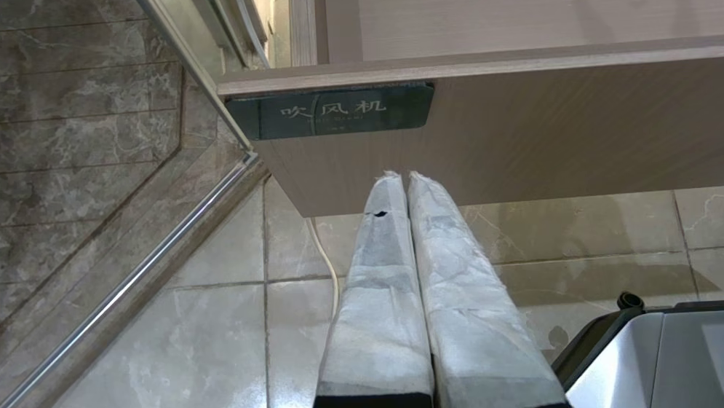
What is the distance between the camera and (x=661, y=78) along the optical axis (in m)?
0.225

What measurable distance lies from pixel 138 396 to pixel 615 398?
54.4 cm

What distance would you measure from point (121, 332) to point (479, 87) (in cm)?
58.2

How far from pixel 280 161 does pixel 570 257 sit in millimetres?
491

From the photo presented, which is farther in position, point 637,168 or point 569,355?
point 569,355

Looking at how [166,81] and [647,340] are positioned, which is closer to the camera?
[647,340]

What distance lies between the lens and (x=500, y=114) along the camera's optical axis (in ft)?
0.820

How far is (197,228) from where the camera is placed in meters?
0.624

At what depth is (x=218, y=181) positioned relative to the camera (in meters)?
0.638

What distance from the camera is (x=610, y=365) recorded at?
37.9 cm

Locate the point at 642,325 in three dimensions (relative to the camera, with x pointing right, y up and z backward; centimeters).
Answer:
(23.3, -10.1, -38.5)

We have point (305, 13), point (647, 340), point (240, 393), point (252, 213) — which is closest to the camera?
point (305, 13)

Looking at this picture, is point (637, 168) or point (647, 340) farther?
point (647, 340)

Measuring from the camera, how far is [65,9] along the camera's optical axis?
2.405 feet

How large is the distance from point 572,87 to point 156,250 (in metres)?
0.543

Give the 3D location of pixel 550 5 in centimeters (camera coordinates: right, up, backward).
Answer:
(18.0, 18.9, -45.0)

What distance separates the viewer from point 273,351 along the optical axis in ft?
1.993

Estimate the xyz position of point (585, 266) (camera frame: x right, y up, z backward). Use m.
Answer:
(0.304, -0.086, -0.635)

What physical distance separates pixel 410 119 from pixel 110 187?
1.793ft

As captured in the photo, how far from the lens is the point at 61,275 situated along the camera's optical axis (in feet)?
2.019

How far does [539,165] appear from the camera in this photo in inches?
13.00

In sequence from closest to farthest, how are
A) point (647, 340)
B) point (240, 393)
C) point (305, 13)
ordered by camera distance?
point (305, 13), point (647, 340), point (240, 393)

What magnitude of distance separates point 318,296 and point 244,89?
453 mm
